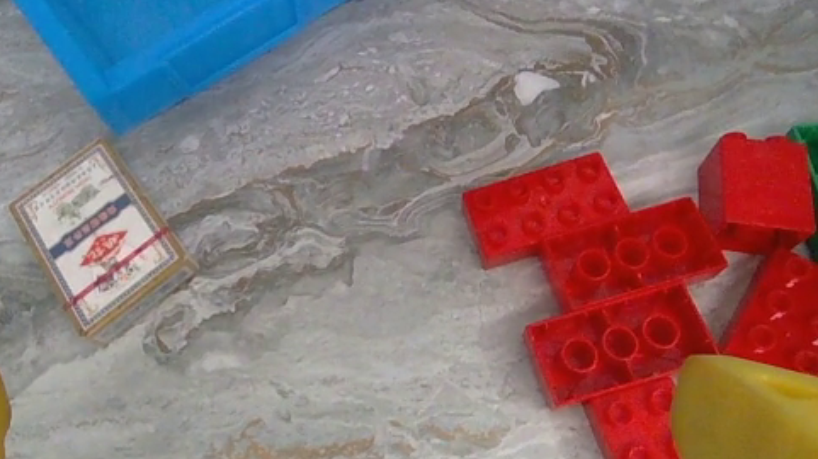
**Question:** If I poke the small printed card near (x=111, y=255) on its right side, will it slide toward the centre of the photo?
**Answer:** no

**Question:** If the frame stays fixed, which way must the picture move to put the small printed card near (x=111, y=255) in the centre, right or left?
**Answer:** right

